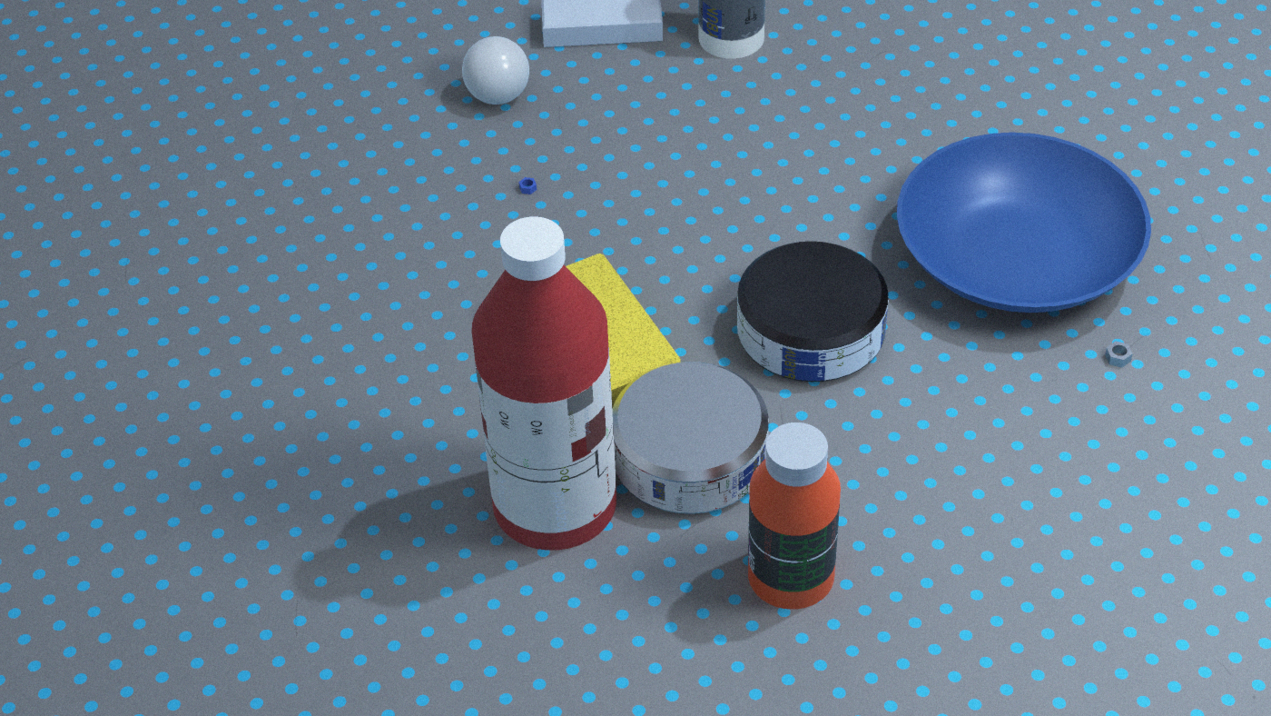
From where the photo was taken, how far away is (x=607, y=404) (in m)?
1.083

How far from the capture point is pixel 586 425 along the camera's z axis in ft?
3.513

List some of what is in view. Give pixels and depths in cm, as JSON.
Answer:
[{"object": "can", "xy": [812, 311], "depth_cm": 119.8}, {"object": "bottle", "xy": [793, 519], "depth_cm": 105.0}]

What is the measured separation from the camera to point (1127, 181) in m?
1.265

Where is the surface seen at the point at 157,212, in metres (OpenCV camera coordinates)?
(-0.293, -0.089, 1.317)

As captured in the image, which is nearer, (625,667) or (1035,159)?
(625,667)

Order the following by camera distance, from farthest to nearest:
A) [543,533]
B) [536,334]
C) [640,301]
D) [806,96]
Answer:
[806,96], [640,301], [543,533], [536,334]

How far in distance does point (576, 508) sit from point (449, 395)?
0.135 metres

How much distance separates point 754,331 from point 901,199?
5.29 inches

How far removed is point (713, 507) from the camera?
114.1cm

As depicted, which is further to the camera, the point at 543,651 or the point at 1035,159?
the point at 1035,159

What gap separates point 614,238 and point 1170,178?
34.3 cm

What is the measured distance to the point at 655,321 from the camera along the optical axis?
4.081 ft

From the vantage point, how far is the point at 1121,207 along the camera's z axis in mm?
1266

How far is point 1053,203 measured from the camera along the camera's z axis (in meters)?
1.292

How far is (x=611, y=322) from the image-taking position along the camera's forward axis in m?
1.209

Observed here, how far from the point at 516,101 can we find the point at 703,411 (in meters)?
0.320

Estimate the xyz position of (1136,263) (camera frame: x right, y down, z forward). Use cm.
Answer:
(28.4, -5.3, 121.9)
